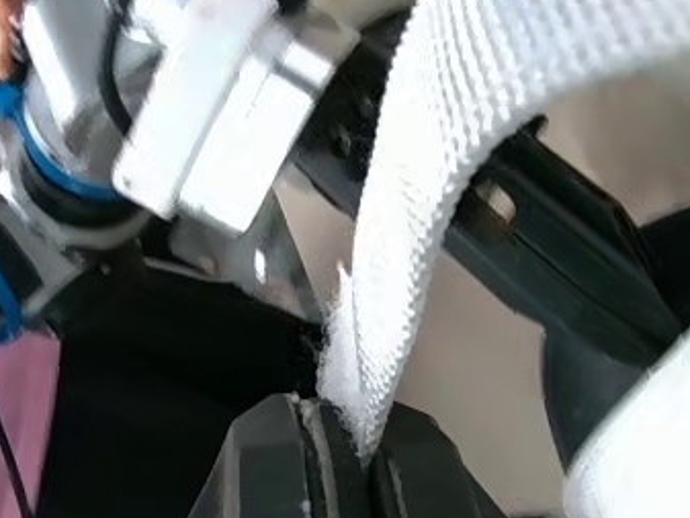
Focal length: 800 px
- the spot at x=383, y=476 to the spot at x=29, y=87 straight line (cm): 24.1
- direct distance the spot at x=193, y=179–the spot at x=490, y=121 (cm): 10.4
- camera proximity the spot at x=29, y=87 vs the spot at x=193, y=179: spot at x=193, y=179
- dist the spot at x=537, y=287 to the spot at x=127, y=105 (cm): 13.7
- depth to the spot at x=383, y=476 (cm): 7.1
